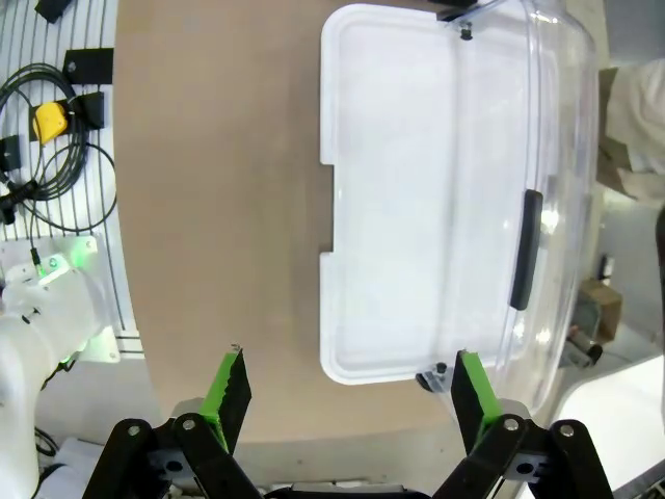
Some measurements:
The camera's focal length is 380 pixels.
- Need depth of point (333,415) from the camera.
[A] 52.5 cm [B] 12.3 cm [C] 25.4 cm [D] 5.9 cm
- [A] 52.5 cm
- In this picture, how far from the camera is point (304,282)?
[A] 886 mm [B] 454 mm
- [B] 454 mm
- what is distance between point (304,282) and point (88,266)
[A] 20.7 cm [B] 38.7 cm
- [B] 38.7 cm
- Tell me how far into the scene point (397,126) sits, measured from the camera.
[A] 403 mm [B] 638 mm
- [A] 403 mm
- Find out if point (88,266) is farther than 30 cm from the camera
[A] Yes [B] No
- [A] Yes
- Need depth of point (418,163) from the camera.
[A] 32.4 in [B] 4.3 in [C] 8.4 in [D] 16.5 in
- [D] 16.5 in
